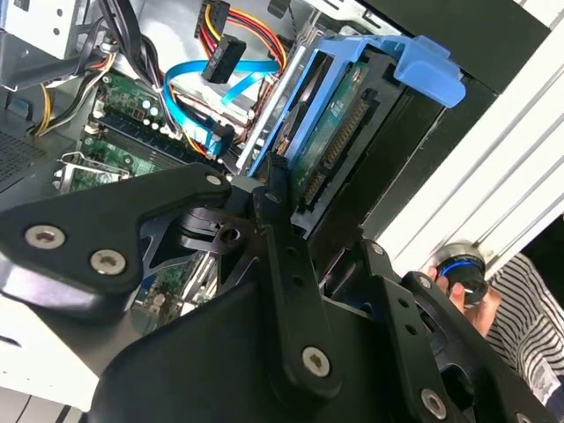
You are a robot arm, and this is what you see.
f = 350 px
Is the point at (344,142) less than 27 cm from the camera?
Yes.
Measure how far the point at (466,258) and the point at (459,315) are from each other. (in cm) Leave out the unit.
37.2
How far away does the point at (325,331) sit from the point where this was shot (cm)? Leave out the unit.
7.1
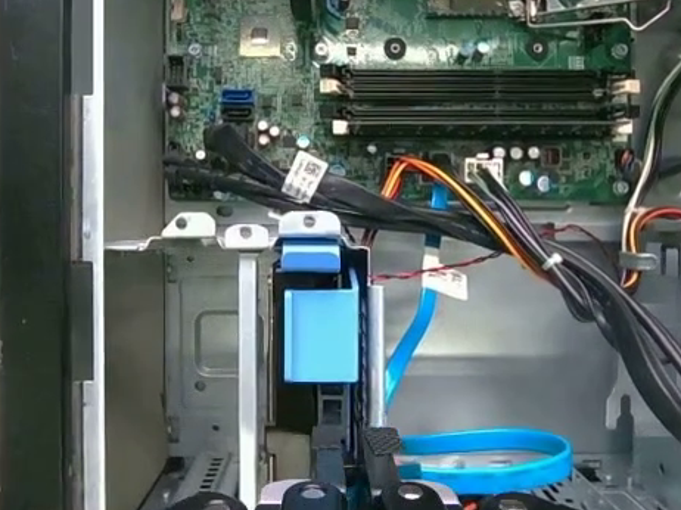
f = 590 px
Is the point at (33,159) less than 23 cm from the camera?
Yes.
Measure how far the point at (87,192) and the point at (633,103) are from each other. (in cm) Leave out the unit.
28.4
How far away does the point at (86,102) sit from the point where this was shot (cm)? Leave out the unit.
15.0
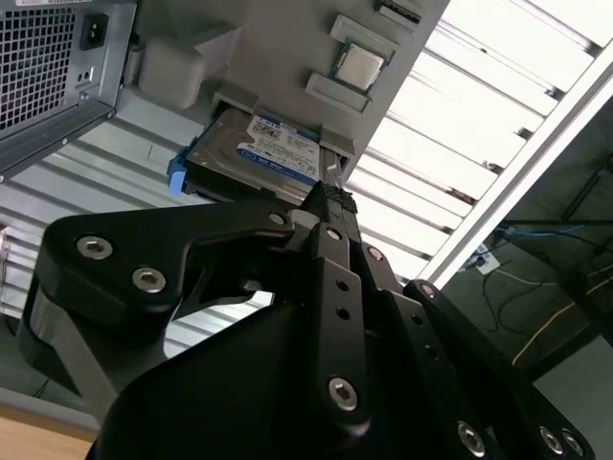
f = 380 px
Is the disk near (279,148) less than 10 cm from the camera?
No.
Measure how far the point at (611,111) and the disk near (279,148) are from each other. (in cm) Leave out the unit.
127.0
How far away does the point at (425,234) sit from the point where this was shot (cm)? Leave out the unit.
41.6
